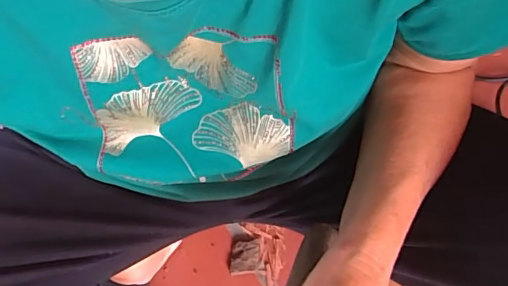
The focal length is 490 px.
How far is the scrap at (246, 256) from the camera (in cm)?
64.1
